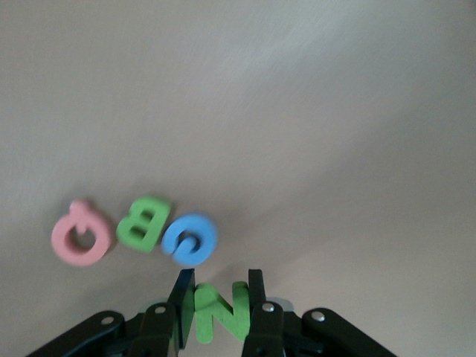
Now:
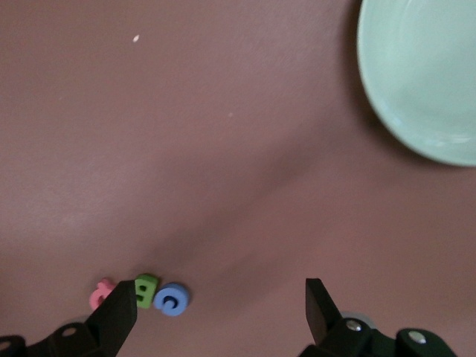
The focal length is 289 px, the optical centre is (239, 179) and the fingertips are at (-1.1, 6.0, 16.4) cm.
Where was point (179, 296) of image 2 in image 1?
[204, 232]
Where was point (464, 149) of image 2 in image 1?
out of view
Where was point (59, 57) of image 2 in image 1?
out of view
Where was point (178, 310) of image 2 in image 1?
[200, 257]
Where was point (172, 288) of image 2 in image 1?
[196, 218]
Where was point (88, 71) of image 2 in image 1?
out of view
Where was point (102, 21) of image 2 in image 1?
out of view
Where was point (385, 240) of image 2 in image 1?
out of view
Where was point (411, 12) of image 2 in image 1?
out of view
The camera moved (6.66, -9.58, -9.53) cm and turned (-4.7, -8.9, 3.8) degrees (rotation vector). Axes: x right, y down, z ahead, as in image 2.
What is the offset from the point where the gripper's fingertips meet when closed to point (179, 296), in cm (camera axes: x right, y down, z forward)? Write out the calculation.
In image 1: (204, 232)
Lens distortion: small
Without the rotation = (204, 232) rotated by (4.7, 8.9, -3.8) degrees = (252, 208)
Shift in y = 208 - 296 = -88 px
Pixels from centre = 208 - 179 = 29 px
Depth = (focal length * move down - pixels from centre * move ahead) / shift = (289 * (-9.58) - 29 * (-9.53)) / (-88) = (-2768.62 - (-276.37)) / (-88) = -2492.25 / (-88) = 28.3 cm
Right of the camera = (x - centre x) * depth / focal length = (179 - 239) * 28.3 / 289 = -5.9 cm
Down from the camera = (y - centre y) * depth / focal length = (296 - 179) * 28.3 / 289 = 11.5 cm
From the fingertips = (right, down, depth) - fingertips = (-5.9, 11.5, 28.3) - (-1.1, 6.0, 16.4) = (-4.8, 5.5, 11.9) cm
Between the fingers? no
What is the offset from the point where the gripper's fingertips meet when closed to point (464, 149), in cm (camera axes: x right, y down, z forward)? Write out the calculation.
In image 1: out of view, so can't triangulate
Estimated depth: about 22.9 cm
Right of the camera: about 18.1 cm
Down from the camera: about -2.5 cm
From the fingertips = (right, down, depth) - fingertips = (18.1, -2.5, 22.9) - (-1.1, 6.0, 16.4) = (19.2, -8.5, 6.5) cm
Between the fingers? no
